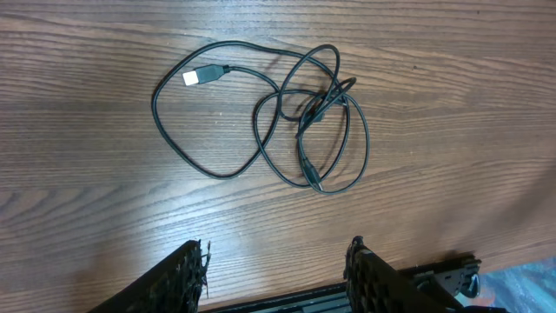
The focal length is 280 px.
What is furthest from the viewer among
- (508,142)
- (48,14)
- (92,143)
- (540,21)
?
(508,142)

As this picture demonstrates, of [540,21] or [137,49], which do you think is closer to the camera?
[137,49]

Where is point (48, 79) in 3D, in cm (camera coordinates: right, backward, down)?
(-21.1, -25.6, -7.1)

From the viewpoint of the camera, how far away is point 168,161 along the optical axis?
0.32 meters

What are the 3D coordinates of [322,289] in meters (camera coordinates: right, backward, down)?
(0.071, -0.457, 0.216)

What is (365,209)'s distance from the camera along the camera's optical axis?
0.43 meters

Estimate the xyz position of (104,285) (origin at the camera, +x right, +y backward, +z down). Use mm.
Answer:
(-213, -341, 157)

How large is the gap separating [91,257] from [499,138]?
62.7 centimetres

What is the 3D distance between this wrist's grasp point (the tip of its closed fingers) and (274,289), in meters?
0.38

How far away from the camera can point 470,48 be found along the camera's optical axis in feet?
1.28

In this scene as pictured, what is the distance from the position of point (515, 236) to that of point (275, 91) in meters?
0.62

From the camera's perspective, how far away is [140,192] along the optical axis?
0.32 m

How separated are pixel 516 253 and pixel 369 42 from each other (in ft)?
2.00

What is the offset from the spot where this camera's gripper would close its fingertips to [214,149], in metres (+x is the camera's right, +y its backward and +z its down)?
(-0.074, -0.231, -0.043)

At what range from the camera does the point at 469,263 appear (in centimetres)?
53.5

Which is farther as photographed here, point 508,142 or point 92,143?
point 508,142

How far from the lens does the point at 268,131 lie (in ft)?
1.11

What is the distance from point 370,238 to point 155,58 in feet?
1.31

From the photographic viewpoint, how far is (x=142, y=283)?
6.5 centimetres

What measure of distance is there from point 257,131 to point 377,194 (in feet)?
0.72

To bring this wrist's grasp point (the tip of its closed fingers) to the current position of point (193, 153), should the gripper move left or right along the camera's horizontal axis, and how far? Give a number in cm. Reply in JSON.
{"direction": "left", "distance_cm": 9.6}

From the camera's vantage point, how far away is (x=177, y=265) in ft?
0.24

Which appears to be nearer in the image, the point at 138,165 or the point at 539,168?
the point at 138,165

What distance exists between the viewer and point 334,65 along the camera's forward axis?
0.34 metres

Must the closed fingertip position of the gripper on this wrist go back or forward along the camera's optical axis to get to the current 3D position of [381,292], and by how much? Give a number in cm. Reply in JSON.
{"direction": "back", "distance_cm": 2.6}

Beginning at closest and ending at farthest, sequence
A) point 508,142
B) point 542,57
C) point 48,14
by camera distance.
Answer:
point 48,14 → point 542,57 → point 508,142

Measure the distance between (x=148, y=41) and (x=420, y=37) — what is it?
0.32 metres
